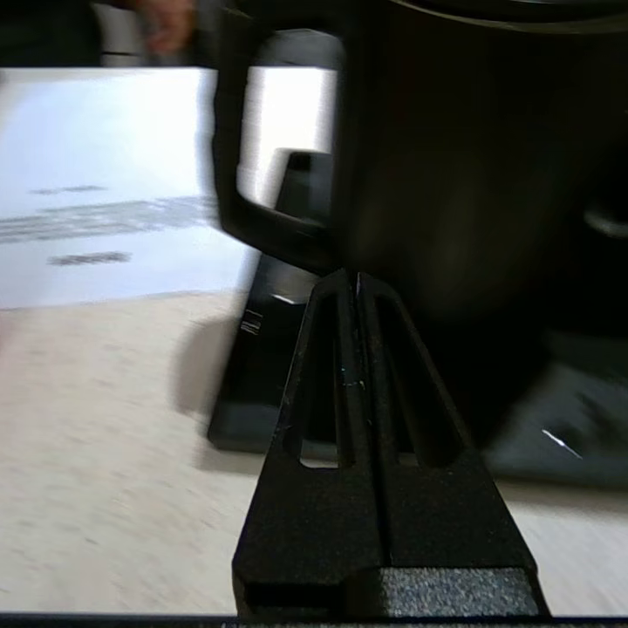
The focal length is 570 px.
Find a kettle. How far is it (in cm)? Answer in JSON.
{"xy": [488, 94], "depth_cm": 19.1}
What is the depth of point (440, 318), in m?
0.281
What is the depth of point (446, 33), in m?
0.181
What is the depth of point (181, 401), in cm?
30.2
